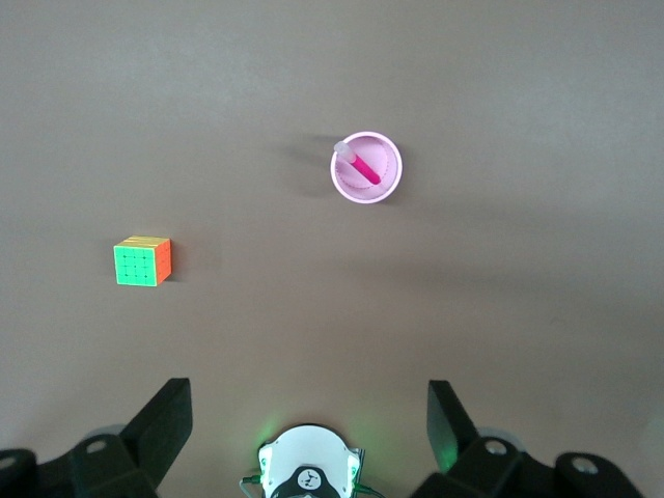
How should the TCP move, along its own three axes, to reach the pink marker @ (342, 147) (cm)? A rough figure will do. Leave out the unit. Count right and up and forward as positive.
+2, +16, +34
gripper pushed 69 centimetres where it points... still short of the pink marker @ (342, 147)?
No.
